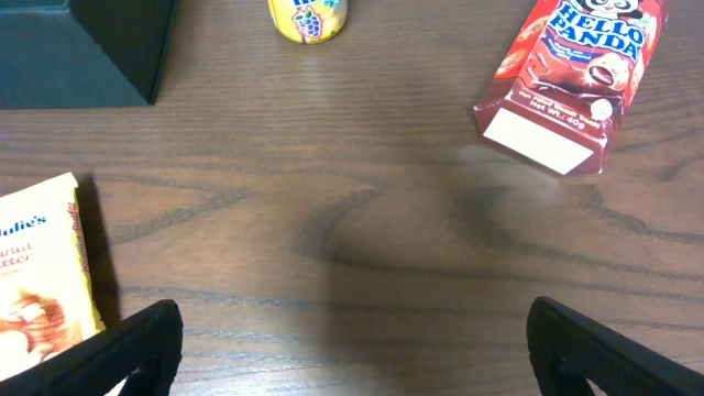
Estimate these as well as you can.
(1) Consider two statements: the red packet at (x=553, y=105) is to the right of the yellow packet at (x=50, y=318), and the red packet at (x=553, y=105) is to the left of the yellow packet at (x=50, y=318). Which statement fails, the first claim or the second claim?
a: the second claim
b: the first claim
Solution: a
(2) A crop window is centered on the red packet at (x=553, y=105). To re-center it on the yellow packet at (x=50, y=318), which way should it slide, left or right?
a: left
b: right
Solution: a
